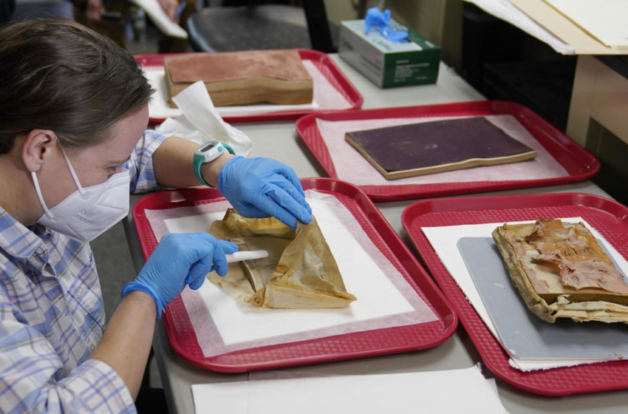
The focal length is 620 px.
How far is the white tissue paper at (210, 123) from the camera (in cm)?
146.7
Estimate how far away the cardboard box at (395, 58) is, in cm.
177.2
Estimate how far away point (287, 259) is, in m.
1.012
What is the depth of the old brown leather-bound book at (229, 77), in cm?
162.2
